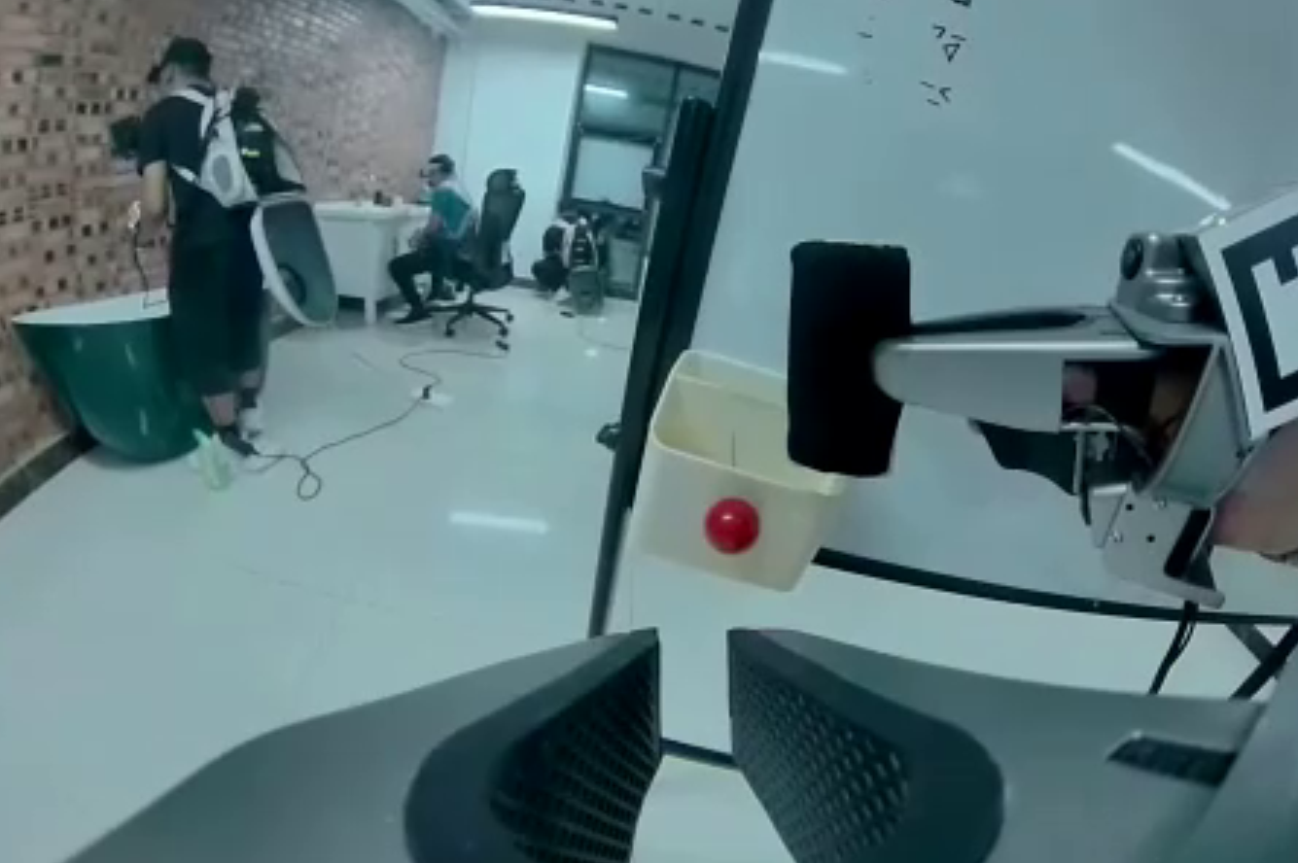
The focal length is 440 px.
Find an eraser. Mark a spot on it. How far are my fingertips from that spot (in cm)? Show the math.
Where the fingertips would meet: at (736, 609), depth ≈ 11.0 cm
Eraser: at (844, 354), depth ≈ 18.1 cm
Forward = object depth − fingertip depth = 18.1 − 11.0 = 7.1 cm
Right of the fingertips ≈ 5.0 cm
Down from the fingertips ≈ -7.5 cm
Straight-line distance = √(forward² + right² + down²) = √(7.1² + 5.0² + (-7.5)²) = 11.5 cm
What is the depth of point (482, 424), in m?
1.94
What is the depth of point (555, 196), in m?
3.51
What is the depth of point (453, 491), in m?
1.49
